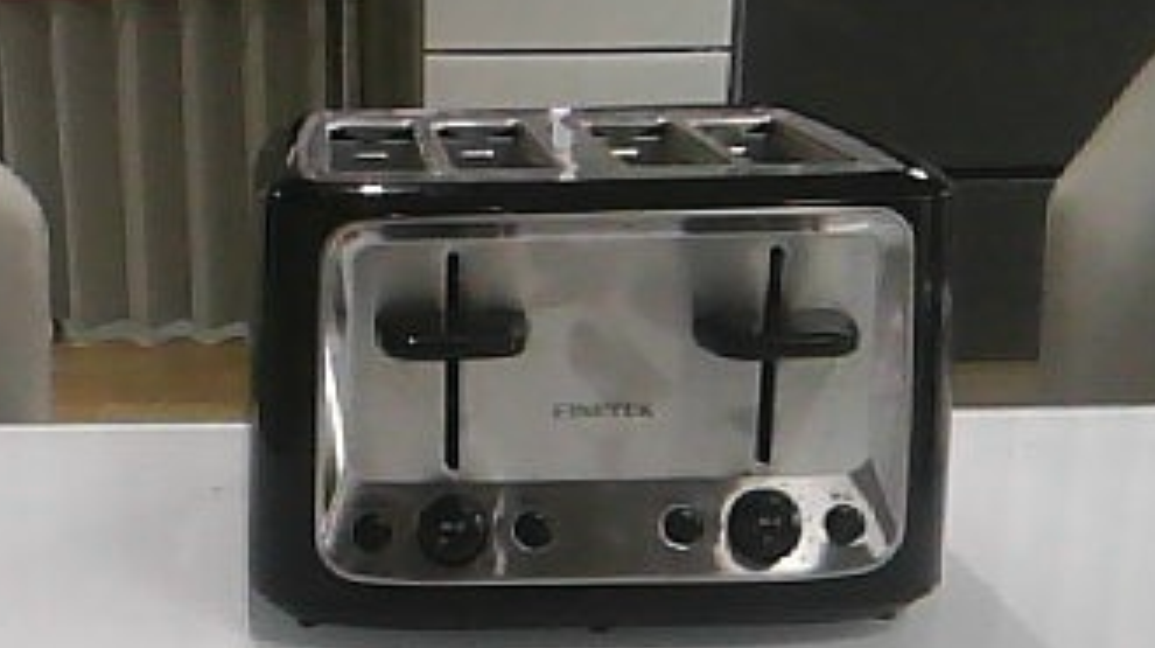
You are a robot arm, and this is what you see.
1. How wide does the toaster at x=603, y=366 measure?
around 25.5 centimeters
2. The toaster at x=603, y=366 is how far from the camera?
around 62.3 centimeters
